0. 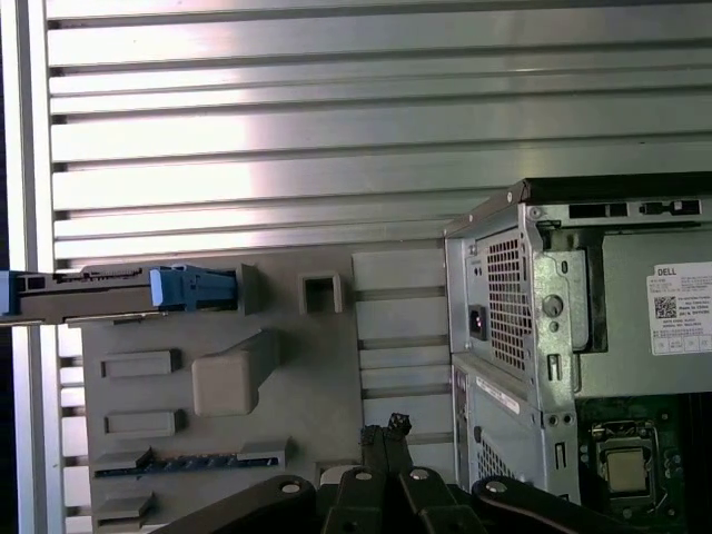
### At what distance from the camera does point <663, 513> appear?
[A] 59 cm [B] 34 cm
B

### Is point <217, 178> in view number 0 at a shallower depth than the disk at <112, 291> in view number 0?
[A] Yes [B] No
B

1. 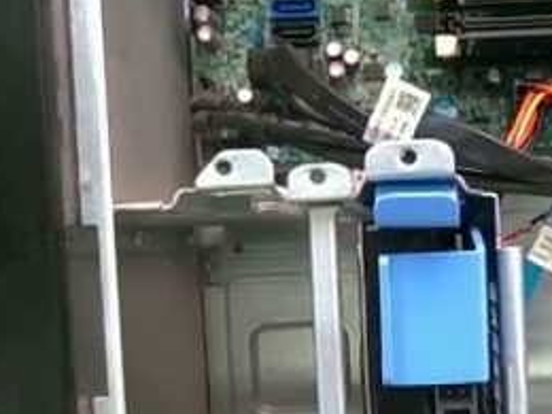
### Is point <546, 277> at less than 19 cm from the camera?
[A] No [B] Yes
A

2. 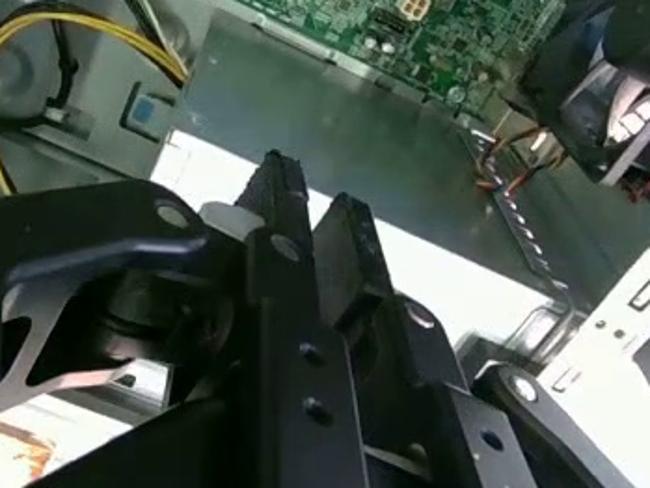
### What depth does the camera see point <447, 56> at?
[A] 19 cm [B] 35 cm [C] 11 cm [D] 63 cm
B

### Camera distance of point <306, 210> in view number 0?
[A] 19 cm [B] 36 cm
B

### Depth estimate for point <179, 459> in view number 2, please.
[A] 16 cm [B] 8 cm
B

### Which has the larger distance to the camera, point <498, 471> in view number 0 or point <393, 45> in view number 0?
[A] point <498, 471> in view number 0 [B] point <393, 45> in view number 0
B

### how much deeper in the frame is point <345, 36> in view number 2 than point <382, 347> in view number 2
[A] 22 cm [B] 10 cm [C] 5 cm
A

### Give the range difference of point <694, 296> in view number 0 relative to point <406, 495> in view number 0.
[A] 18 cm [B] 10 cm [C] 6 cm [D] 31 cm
B

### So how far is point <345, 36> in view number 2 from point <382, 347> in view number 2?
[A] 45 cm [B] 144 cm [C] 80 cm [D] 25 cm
D

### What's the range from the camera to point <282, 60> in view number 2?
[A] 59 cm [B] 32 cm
B

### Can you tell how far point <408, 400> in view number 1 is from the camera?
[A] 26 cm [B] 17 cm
B

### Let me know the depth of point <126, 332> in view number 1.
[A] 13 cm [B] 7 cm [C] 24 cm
C

